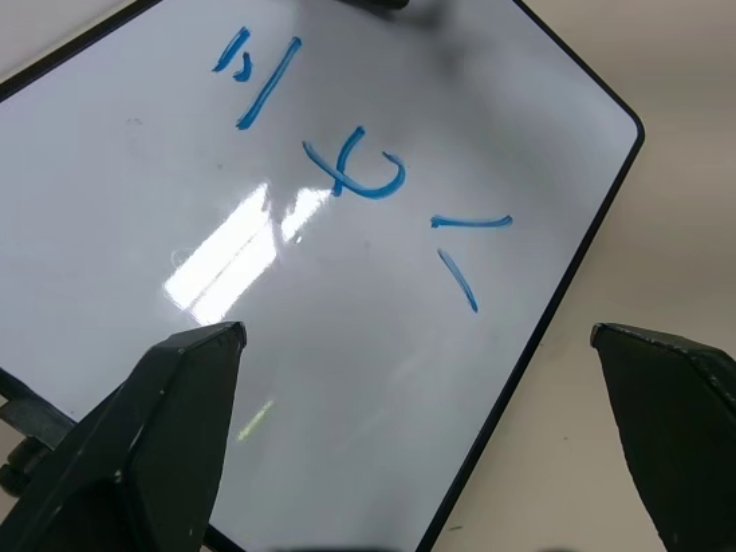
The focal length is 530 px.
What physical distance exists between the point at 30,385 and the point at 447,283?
137mm

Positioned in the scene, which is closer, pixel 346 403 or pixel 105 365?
pixel 105 365

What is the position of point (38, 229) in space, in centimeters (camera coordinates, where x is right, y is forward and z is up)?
(-9.5, 15.3, 1.3)

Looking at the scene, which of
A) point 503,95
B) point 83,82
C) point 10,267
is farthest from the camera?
point 503,95

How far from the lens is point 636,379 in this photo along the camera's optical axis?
3.53 inches

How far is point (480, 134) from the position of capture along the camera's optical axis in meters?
0.23

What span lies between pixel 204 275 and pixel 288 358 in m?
0.04

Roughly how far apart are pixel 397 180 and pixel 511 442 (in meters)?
0.11

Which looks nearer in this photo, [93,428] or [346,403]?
[93,428]

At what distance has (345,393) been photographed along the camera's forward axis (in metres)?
0.17

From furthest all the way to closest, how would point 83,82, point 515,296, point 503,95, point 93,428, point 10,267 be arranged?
1. point 503,95
2. point 515,296
3. point 83,82
4. point 10,267
5. point 93,428

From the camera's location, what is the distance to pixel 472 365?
0.634 ft

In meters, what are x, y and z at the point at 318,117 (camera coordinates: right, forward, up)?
(-0.019, 0.202, 0.060)

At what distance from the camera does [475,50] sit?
9.71 inches

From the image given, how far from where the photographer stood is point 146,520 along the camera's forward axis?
0.203ft

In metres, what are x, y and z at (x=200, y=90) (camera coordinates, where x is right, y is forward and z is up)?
(-0.058, 0.187, 0.065)

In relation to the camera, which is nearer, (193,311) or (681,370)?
(681,370)

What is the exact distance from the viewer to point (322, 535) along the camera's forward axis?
0.510 ft

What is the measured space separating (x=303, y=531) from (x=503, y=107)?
0.19 meters

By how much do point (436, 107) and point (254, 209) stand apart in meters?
0.10

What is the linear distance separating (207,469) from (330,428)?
0.288 feet

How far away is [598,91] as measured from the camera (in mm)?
271

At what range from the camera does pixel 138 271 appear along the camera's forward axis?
0.525 ft
